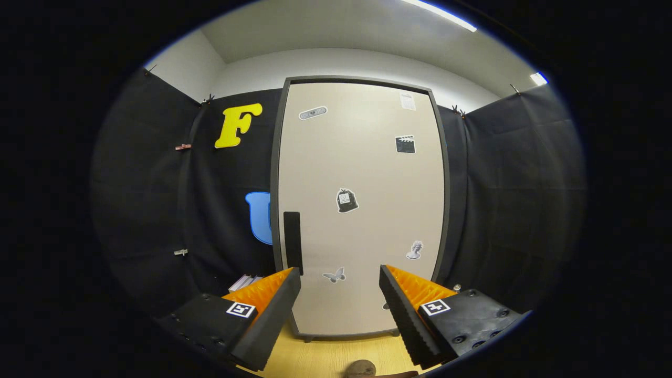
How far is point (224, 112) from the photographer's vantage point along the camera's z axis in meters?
0.790

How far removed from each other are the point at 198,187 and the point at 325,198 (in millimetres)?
876

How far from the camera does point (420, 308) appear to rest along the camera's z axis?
64 millimetres

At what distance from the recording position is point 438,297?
0.075 metres

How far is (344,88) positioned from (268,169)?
0.611 m

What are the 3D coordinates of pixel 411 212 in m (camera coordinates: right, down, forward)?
(0.144, 0.039, 0.324)

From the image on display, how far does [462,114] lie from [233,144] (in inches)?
63.53

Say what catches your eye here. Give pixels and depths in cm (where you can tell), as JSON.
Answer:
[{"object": "shoe cabinet", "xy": [362, 210], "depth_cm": 32.0}, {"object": "flat black rectangular handle", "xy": [293, 242], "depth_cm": 31.6}, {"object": "pale wooden floor", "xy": [325, 357]}]

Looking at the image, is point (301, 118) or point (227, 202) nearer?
point (301, 118)

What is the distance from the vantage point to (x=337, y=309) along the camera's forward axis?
12.78 inches

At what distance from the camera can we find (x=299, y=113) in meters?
0.320

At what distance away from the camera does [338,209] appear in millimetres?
319

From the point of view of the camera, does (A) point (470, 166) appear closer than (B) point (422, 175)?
No

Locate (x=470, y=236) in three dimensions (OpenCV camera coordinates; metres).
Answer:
(0.881, 0.314, 0.887)

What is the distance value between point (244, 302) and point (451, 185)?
1.175 metres

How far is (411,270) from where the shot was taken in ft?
1.066

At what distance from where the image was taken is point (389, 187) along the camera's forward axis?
32.1cm

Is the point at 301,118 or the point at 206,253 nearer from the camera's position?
the point at 301,118
